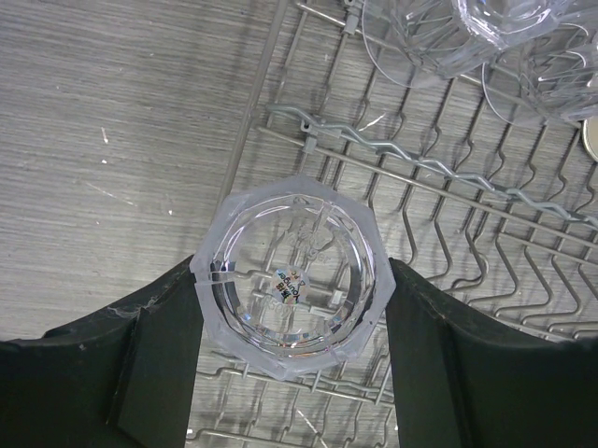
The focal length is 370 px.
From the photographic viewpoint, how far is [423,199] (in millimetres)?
287

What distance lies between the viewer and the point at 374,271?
0.131 meters

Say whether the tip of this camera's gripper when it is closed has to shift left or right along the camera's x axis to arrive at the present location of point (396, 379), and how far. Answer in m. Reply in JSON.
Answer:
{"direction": "right", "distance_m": 0.035}

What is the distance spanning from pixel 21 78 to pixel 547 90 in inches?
12.99

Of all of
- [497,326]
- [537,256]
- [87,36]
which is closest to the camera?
[497,326]

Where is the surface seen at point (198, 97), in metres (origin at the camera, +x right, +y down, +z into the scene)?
(-0.069, -0.088, 0.250)

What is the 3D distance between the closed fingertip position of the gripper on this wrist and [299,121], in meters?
0.143

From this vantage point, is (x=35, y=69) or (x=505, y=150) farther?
(x=505, y=150)

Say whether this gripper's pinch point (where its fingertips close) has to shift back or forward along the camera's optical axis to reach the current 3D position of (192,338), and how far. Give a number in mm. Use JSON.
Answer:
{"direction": "back", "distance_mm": 25}

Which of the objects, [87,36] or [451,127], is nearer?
[87,36]

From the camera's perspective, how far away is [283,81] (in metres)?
0.254

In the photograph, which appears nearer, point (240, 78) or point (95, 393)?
point (95, 393)

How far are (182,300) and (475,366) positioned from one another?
0.083m

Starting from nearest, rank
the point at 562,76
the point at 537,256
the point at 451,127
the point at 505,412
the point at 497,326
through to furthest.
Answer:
1. the point at 505,412
2. the point at 497,326
3. the point at 562,76
4. the point at 451,127
5. the point at 537,256

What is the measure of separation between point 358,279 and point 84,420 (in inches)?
3.61

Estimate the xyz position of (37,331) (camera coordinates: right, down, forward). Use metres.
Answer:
(-0.198, 0.081, 0.273)

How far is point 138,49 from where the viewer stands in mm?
239

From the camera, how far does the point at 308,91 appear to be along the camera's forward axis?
258 mm

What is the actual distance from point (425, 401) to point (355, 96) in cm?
21.8

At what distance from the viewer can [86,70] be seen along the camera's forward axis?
238 millimetres

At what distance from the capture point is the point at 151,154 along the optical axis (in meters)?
0.255

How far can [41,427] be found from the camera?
5.6 centimetres

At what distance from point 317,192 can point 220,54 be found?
16.4 cm

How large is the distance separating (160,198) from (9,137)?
10.4 centimetres

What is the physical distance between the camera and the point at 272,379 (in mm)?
300

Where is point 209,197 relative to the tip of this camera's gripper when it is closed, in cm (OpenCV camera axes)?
(-6.3, -3.7, 11.7)

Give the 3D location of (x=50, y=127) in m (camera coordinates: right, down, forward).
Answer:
(-0.167, -0.066, 0.243)
